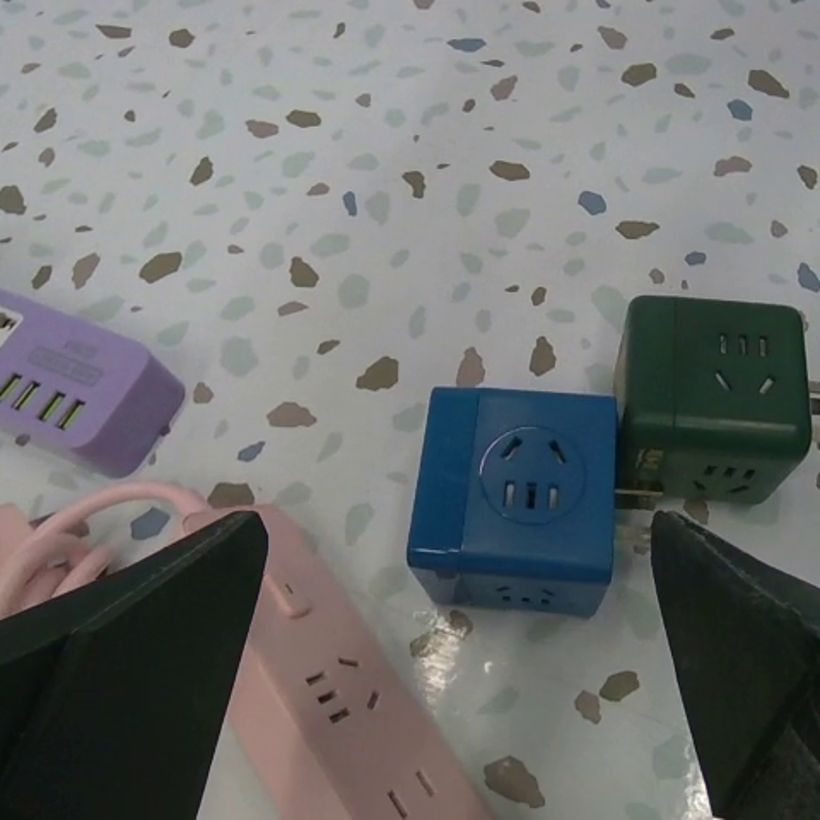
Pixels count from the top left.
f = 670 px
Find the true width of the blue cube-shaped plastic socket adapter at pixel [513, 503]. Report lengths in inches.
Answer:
2.3 inches
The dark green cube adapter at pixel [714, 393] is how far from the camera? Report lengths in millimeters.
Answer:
207 millimeters
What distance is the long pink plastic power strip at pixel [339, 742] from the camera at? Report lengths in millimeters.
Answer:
183 millimeters
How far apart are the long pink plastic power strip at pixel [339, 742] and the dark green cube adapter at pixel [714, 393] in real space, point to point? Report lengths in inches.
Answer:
5.9 inches
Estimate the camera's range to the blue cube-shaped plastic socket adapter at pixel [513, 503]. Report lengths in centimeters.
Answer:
19.4 centimeters
